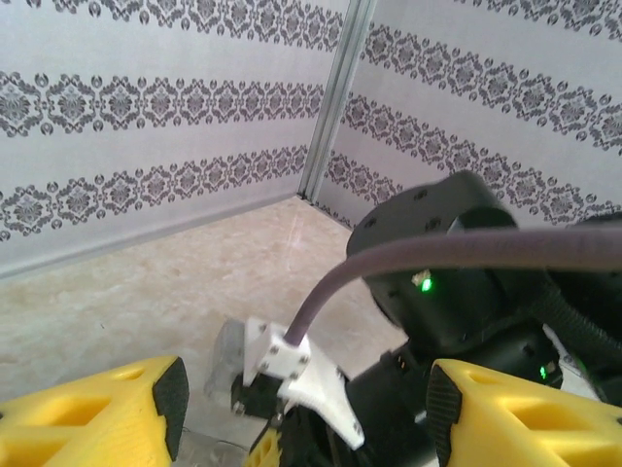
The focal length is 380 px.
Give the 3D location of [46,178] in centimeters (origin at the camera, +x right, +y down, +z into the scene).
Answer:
(-32.4, -7.3, 47.5)

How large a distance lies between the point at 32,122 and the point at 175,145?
19.9 centimetres

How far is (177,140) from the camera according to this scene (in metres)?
0.596

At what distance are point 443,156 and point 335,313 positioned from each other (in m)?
0.378

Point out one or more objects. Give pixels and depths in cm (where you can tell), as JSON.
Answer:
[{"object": "purple cable", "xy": [466, 248]}, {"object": "metal corner post", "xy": [335, 97], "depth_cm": 81.5}]

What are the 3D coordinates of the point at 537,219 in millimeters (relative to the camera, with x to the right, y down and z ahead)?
(402, -30, 652)

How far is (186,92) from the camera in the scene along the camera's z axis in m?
0.566

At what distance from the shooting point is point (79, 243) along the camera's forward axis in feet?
1.811

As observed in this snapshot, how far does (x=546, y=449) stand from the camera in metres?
0.057

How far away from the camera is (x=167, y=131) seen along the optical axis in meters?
0.576

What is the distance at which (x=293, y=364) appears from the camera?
0.540 ft

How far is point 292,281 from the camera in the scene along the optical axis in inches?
23.94

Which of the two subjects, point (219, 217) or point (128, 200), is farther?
point (219, 217)

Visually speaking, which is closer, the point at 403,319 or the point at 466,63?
the point at 403,319

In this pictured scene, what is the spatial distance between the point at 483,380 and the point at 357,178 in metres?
0.801

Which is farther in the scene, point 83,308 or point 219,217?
point 219,217

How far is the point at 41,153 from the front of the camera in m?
0.456

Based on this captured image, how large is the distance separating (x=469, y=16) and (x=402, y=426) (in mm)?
681
